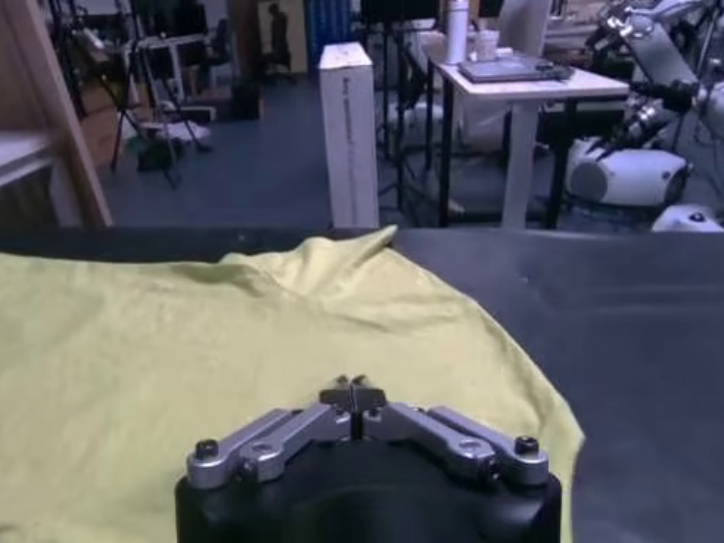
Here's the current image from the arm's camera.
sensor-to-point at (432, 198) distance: 274.5 cm
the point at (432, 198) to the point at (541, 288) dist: 238.2 cm
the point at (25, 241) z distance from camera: 53.1 cm
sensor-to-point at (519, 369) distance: 32.1 cm
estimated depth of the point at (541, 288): 41.3 cm
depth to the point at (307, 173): 324.6 cm
